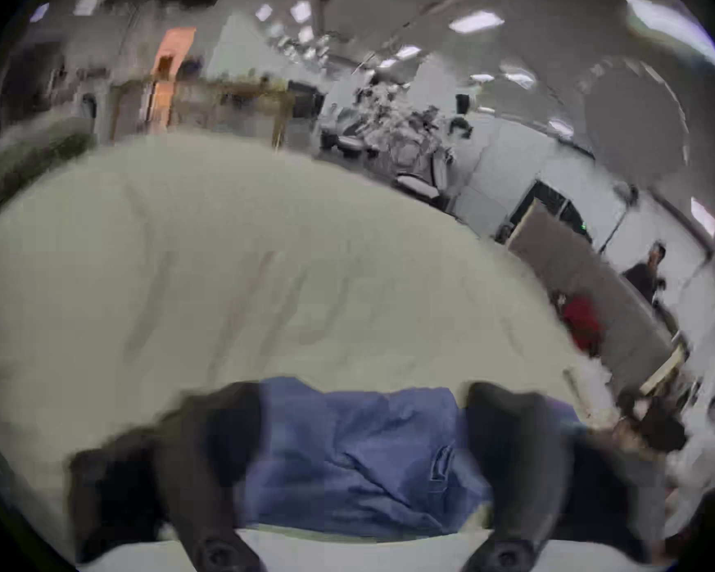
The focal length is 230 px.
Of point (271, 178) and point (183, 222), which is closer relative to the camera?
point (183, 222)

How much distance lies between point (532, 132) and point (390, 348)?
3.447m

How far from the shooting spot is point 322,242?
1.333 ft

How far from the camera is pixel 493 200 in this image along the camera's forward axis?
2619mm

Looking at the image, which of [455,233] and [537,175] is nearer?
[455,233]

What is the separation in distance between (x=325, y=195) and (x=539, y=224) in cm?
123.8

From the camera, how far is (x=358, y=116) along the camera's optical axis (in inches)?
116.77

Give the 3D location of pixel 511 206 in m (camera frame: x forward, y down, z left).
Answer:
(2.360, -0.981, -1.908)

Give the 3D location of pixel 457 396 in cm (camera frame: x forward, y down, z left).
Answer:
(26.8, 14.7, -13.0)

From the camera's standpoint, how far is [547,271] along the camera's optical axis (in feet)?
3.148

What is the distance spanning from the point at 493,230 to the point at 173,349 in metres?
3.197

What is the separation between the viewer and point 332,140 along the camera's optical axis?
306.2 centimetres

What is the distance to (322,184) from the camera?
2.177 ft

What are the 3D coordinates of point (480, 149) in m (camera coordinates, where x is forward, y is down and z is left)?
(2.780, -2.042, -1.835)

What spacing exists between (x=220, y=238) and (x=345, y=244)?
0.224m

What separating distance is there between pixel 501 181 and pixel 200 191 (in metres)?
3.286

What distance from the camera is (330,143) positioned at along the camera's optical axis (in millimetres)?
3101

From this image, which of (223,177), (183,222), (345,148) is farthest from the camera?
(345,148)

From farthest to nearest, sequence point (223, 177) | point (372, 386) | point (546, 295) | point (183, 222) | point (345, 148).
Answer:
1. point (345, 148)
2. point (546, 295)
3. point (223, 177)
4. point (183, 222)
5. point (372, 386)

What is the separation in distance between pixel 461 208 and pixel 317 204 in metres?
3.222

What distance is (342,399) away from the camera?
0.203 meters

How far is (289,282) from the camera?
297 mm
